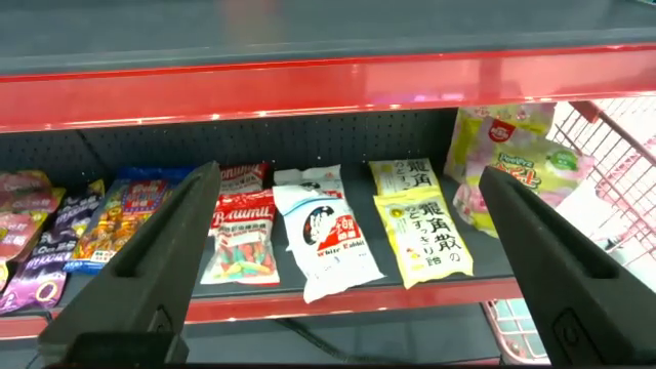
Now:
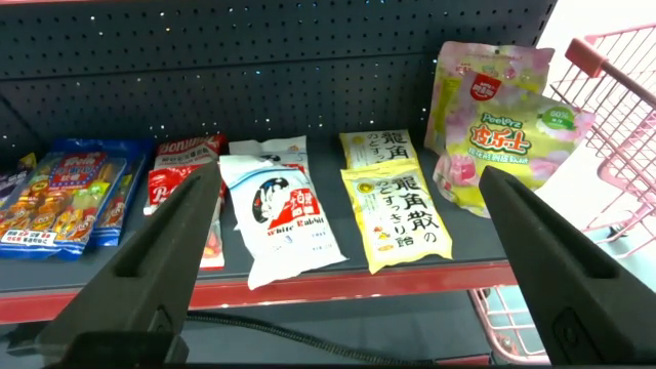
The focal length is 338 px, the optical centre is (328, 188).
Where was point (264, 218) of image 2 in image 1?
[313, 241]
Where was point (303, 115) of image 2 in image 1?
[338, 146]
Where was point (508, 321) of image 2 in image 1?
[516, 326]
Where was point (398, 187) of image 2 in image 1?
[424, 212]
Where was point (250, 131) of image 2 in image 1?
[291, 160]
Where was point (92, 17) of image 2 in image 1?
hidden
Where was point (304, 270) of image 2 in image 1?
[350, 286]
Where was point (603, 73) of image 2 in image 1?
[600, 121]
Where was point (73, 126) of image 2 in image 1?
[136, 156]
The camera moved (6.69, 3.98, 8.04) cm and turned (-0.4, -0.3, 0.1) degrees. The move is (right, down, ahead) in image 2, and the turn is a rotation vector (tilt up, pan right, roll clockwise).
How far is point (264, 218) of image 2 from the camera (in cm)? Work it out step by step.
In image 1: (313, 241)
Lens distortion: small
Corrected for the turn = (313, 241) rotated by (0.4, 0.3, -0.1) degrees = (315, 239)
Parallax in x = 315 - 264 = 51 px
Pixels from centre = 315 - 328 = -13 px
Depth = (focal length * move right - pixels from centre * move ahead) / parallax = (338 * 6.69 - (-13) * 8.04) / 51 = (2261.22 - (-104.52)) / 51 = 2365.74 / 51 = 46.4 cm
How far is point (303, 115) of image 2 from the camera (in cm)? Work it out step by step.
In image 1: (338, 146)
Lens distortion: small
Corrected for the turn = (338, 146) rotated by (0.4, 0.3, -0.1) degrees = (340, 144)
Parallax in x = 340 - 303 = 37 px
Pixels from centre = 340 - 328 = 12 px
Depth = (focal length * move right - pixels from centre * move ahead) / parallax = (338 * 6.69 - 12 * 8.04) / 37 = (2261.22 - 96.48) / 37 = 2164.74 / 37 = 58.5 cm
